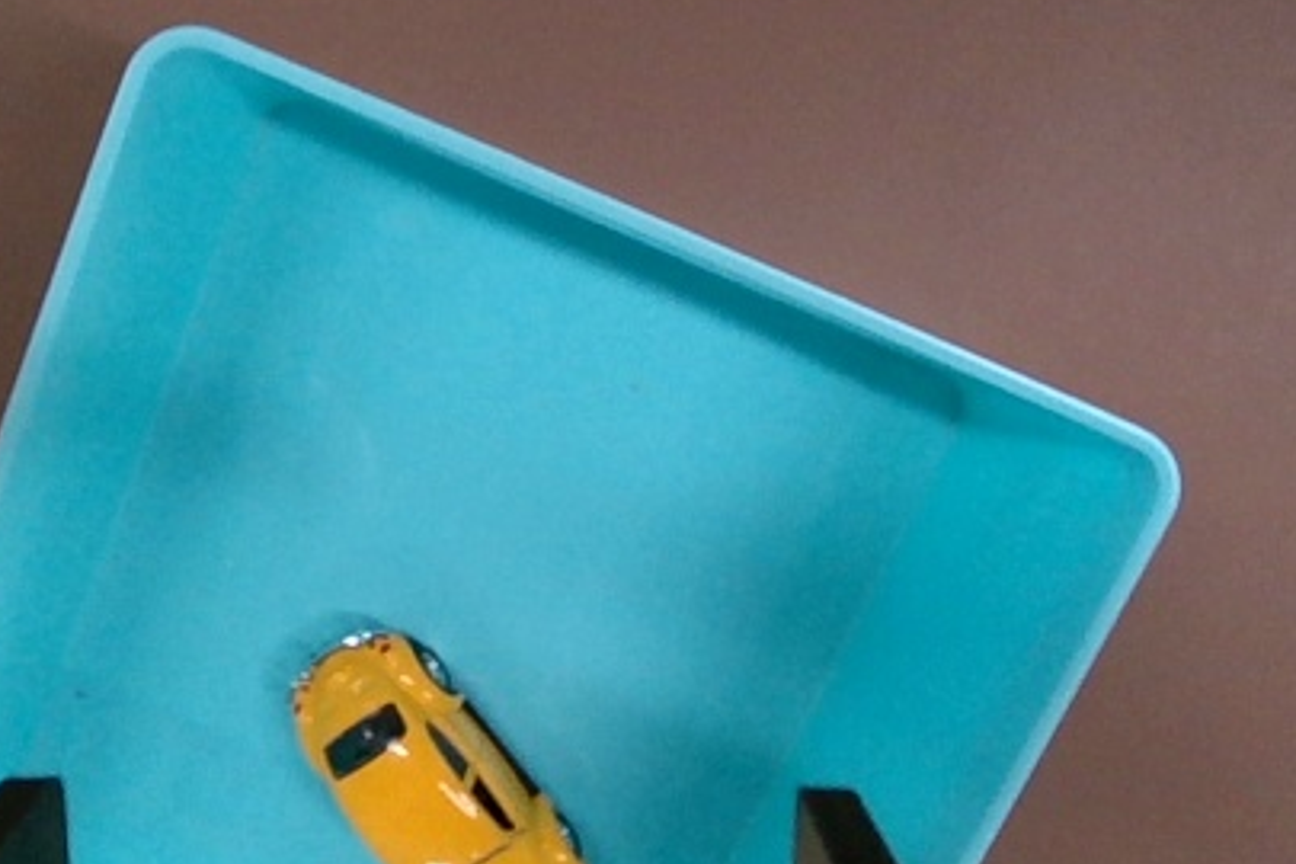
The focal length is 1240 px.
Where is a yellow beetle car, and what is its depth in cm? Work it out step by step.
Location: (427, 782)
Endpoints: (367, 839), (495, 738)
Span in pixels = sqrt((495 - 367)^2 + (839 - 738)^2) = 163 px
Physical span ≈ 4.6 cm
Distance = focal length * physical span / span in pixels = 1240 * 4.6 / 163 = 35.0 cm
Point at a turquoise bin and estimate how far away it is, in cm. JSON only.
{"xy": [740, 542], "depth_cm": 37.3}
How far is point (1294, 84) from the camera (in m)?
0.349
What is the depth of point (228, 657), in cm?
38.1
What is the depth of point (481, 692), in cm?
38.3
